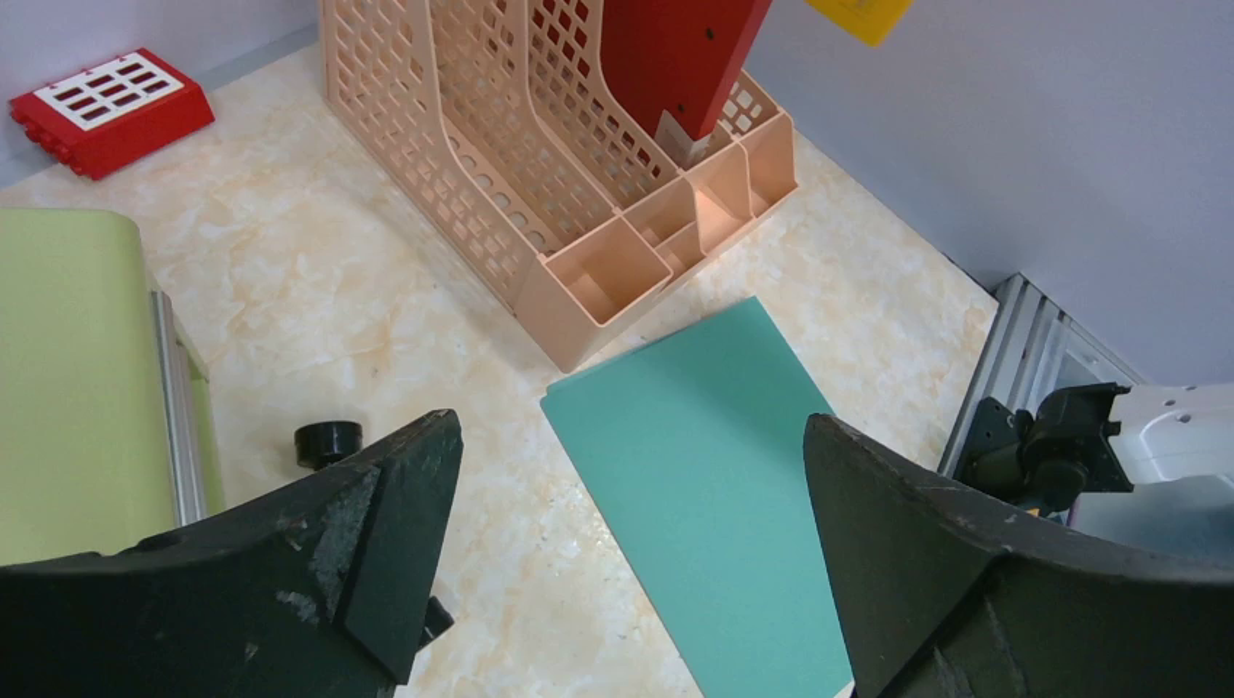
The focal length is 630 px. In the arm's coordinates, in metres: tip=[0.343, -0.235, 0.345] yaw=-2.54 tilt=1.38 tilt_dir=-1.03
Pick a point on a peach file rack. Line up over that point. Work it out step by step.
Peach file rack: at (546, 146)
Where the gripper would land: (475, 599)
Gap right in the image ~ 0.006 m
Gap up in the image ~ 0.326 m
Image right, in the arm's axes = (cos(yaw), sin(yaw)) = (cos(-2.54), sin(-2.54)) = (-0.824, -0.566)
Image up, in the arm's axes = (-sin(yaw), cos(yaw)) = (0.566, -0.824)
Move = gap right * image right + gap up * image up = 0.006 * (-0.824, -0.566) + 0.326 * (0.566, -0.824) = (0.180, -0.272) m
New position = tip + move = (0.343, -0.235) + (0.180, -0.272) = (0.523, -0.507) m
Distance to move = sqrt(0.180**2 + (-0.272)**2) = 0.326 m
Lined up before moving (within 0.02 m)? 0.326 >= 0.02, so no
